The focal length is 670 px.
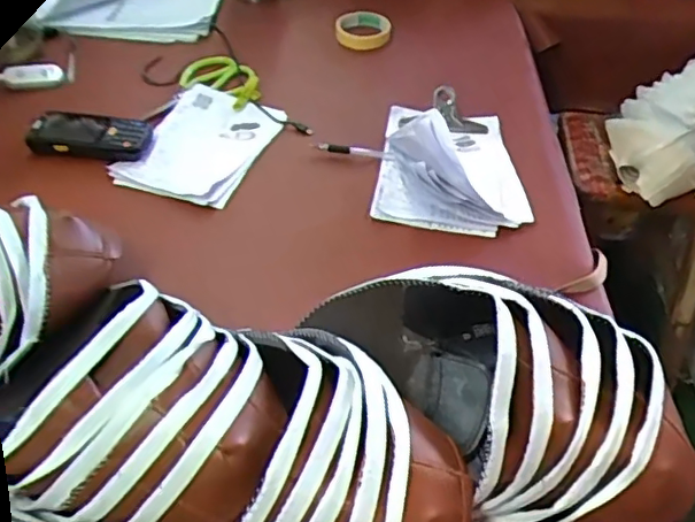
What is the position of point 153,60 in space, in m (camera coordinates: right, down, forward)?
(-0.313, -0.323, 1.082)

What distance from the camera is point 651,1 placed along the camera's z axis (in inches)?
47.11

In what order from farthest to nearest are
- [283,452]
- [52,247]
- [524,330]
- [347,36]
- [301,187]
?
[347,36]
[301,187]
[52,247]
[524,330]
[283,452]

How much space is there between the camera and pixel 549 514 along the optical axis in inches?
19.90

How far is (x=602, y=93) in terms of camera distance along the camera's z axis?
4.144ft

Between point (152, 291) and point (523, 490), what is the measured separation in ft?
1.111

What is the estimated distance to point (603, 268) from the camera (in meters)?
0.719

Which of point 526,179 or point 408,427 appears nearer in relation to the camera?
point 408,427

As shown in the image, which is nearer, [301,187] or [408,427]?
[408,427]

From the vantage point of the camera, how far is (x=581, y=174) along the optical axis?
3.787 ft

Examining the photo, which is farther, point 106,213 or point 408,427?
point 106,213

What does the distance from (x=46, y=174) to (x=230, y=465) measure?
0.579 meters

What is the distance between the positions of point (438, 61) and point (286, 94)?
0.277 meters

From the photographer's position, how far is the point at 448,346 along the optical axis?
0.572 meters

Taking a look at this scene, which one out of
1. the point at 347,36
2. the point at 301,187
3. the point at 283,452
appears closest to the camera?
the point at 283,452

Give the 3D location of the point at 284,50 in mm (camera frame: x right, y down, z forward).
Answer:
(-112, -374, 1190)

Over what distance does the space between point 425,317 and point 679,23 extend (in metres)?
0.972

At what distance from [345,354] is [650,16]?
1.015m

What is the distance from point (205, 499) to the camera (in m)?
0.463

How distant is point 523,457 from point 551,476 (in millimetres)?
30

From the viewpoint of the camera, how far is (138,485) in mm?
468

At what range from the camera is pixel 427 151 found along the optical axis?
0.763 meters

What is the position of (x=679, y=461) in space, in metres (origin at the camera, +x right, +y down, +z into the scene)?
(0.242, 0.146, 0.490)
